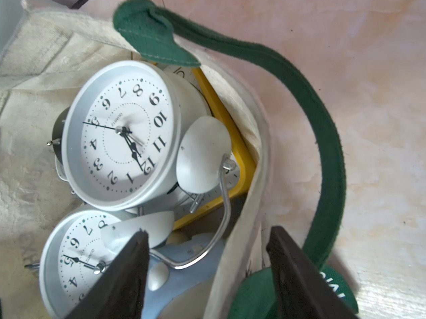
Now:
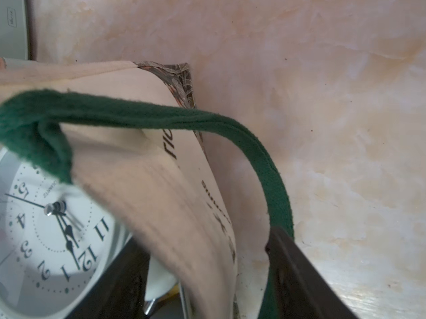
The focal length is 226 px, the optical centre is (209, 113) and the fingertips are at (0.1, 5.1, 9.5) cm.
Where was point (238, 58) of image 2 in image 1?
[250, 37]
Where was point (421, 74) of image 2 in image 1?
[417, 22]
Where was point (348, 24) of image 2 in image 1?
out of view
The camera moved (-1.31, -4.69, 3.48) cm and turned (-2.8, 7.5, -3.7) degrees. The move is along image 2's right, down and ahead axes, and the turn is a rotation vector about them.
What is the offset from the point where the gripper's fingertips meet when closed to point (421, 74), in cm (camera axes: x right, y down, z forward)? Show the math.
Same point in image 1: (417, 22)
Lens distortion: small
Corrected for the turn = (417, 22) rotated by (2.8, -7.5, 3.7) degrees = (376, 31)
Shift in x = 376 - 421 = -45 px
Pixels from centre = 376 - 209 = 167 px
Depth = (focal length * move right - pixels from centre * move ahead) / shift = (226 * (-1.31) - 167 * 3.48) / (-45) = (-296.06 - 581.16) / (-45) = -877.22 / (-45) = 19.5 cm
Right of the camera ~ 18.4 cm
Down from the camera ~ -3.1 cm
From the fingertips = (right, down, depth) - fingertips = (18.4, -3.1, 19.5) - (0.1, 5.1, 9.5) = (18.3, -8.2, 10.0) cm
Is that point where the fingertips would close? no
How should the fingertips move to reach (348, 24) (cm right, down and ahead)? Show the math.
Same point in image 1: out of view, so can't triangulate
Depth by eye ~ 22.2 cm
Right of the camera ~ 13.8 cm
Down from the camera ~ -8.2 cm
From the fingertips = (right, down, depth) - fingertips = (13.8, -8.2, 22.2) - (0.1, 5.1, 9.5) = (13.7, -13.3, 12.7) cm
Is that point where the fingertips would close? no
